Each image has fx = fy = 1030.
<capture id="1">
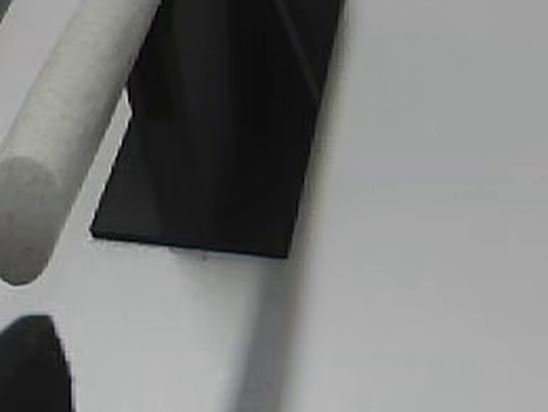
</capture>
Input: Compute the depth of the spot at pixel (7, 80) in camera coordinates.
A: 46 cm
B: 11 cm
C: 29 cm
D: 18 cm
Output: A
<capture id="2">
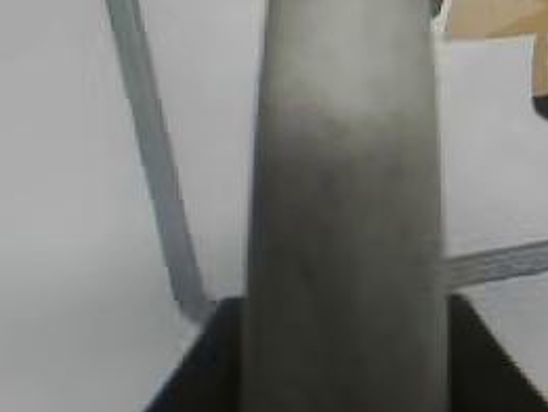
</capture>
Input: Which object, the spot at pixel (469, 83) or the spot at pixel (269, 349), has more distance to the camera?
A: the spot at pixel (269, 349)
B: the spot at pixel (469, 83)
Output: B
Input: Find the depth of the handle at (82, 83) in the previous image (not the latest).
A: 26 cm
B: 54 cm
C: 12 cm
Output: A
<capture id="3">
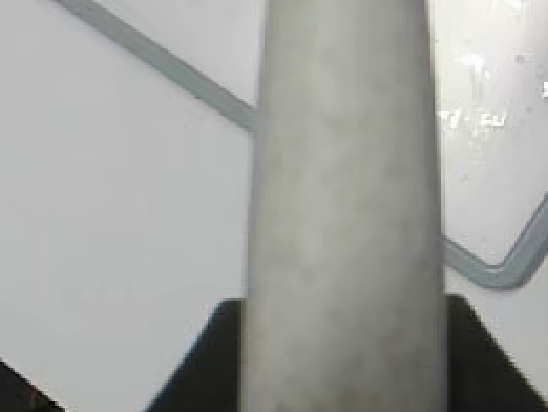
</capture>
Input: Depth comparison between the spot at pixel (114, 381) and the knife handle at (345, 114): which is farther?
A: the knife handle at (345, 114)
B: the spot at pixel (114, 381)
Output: B
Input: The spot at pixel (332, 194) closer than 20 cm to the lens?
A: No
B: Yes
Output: B
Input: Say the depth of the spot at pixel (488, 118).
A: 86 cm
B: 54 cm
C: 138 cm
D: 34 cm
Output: D
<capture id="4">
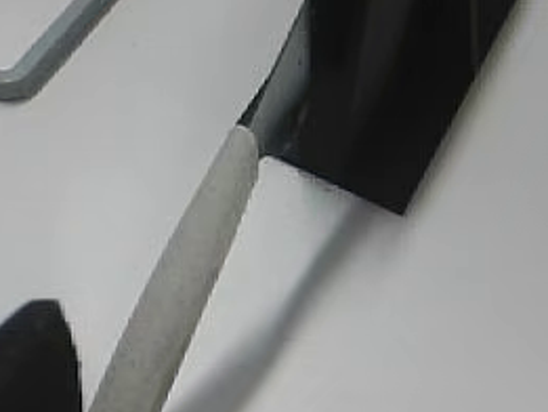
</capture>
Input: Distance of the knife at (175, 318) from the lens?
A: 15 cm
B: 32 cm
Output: B
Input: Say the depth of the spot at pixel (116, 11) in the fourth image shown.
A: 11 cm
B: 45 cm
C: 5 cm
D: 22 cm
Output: B
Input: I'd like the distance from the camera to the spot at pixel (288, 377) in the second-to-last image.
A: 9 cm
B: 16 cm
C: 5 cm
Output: A
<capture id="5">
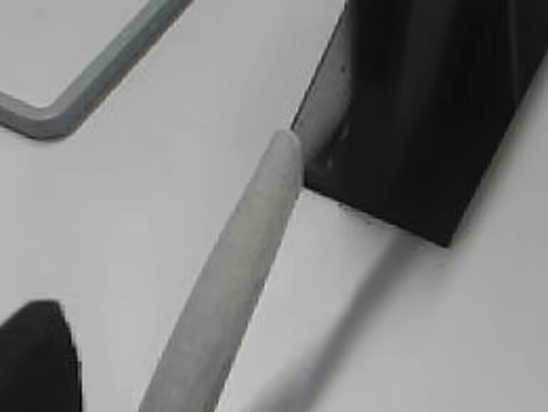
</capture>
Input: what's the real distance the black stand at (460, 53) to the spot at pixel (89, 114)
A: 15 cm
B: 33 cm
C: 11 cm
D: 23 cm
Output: A
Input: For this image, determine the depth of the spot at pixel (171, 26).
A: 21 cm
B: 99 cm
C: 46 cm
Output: C
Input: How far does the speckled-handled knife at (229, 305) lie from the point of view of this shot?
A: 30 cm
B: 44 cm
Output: A
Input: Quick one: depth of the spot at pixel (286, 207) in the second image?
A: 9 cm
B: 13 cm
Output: A
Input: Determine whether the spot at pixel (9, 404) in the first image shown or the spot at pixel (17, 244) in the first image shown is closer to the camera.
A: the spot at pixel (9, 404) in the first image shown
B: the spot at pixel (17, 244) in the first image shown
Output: A
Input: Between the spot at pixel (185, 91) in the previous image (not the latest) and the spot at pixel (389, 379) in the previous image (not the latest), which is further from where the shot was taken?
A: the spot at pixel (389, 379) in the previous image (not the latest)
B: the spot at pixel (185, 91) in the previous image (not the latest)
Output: B
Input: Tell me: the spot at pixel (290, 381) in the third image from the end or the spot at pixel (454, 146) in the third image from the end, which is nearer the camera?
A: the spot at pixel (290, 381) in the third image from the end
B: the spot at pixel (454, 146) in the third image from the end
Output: A
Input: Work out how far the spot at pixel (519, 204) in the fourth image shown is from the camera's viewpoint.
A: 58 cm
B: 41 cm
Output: B
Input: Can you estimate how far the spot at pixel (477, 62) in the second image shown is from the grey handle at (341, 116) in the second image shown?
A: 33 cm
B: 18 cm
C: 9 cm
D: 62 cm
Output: B
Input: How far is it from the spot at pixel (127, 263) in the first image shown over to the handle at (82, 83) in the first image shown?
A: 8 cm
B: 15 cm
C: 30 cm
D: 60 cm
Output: B
